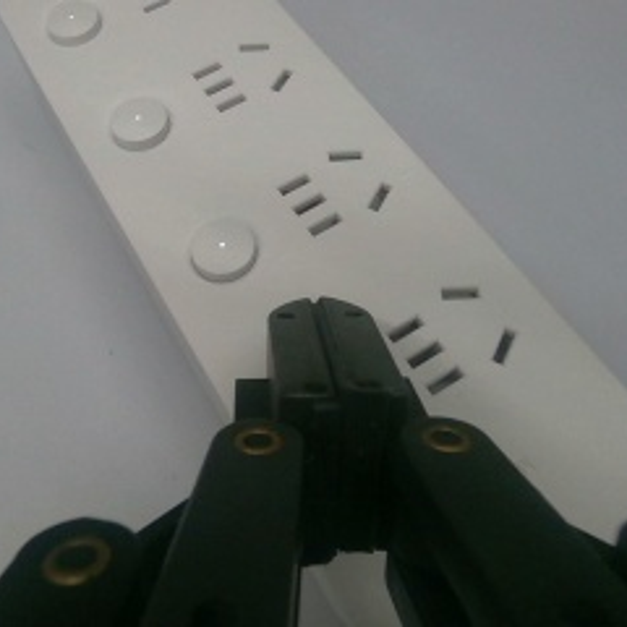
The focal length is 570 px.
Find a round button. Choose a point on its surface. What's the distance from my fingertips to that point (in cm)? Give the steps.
Where the fingertips would meet: at (297, 357), depth ≈ 11.2 cm
Round button: at (223, 246), depth ≈ 12.5 cm
Ahead = object depth - fingertip depth = 12.5 - 11.2 = 1.3 cm
Right of the fingertips ≈ -1.5 cm
Down from the fingertips ≈ -2.3 cm
Total distance = sqrt(ahead^2 + right^2 + down^2) = sqrt(1.3^2 + (-1.5)^2 + (-2.3)^2) = 3.0 cm
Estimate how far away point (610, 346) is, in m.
0.145
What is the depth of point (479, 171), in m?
0.169
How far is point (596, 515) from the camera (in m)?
0.100
